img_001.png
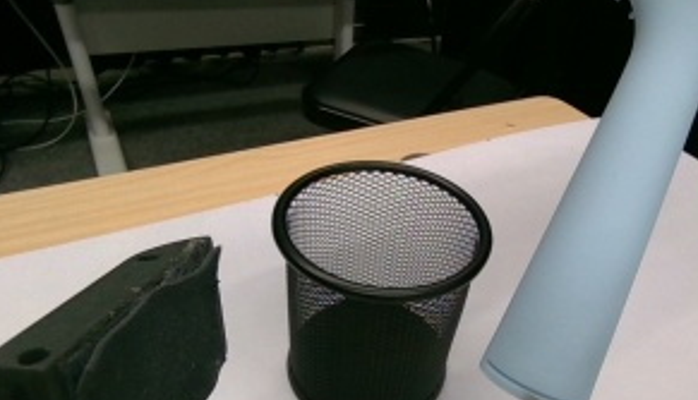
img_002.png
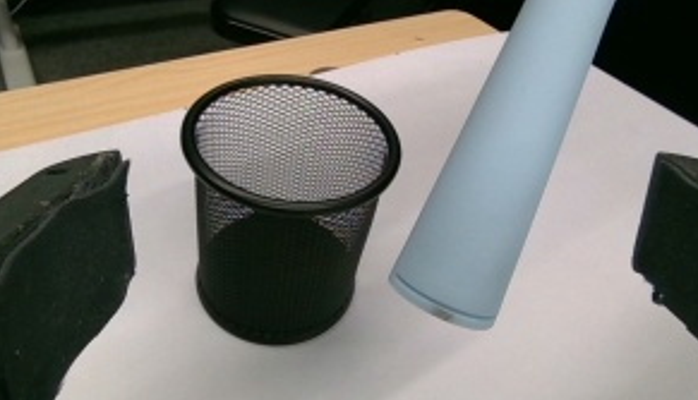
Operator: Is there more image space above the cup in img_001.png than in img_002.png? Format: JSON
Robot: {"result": "yes"}
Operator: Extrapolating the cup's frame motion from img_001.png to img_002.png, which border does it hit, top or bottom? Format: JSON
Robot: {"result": "top"}
